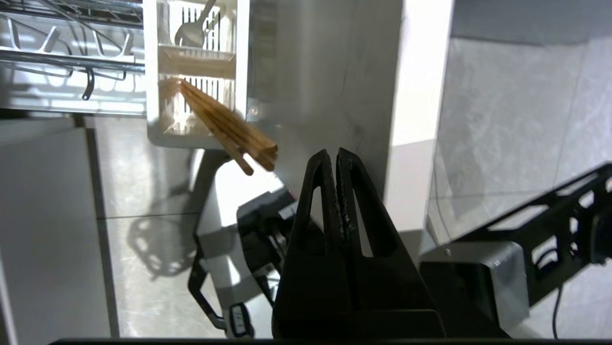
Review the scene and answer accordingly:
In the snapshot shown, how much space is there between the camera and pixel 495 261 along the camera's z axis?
299mm

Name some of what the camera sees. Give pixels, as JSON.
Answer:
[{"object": "white caddy", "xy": [152, 96]}, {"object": "spoon", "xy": [193, 30]}, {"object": "chopsticks", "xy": [224, 124]}]

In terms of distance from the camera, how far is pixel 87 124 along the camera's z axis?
2.432ft

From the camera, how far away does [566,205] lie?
1.084ft

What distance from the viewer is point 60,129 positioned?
611mm

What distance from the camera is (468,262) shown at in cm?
30.5

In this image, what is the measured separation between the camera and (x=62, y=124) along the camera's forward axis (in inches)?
24.64
